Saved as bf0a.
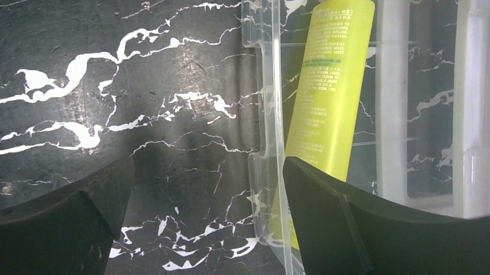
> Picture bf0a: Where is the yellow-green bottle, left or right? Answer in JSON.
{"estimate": "right"}
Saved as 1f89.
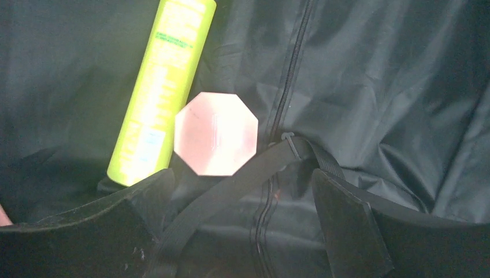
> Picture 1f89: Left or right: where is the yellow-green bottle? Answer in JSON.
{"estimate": "left"}
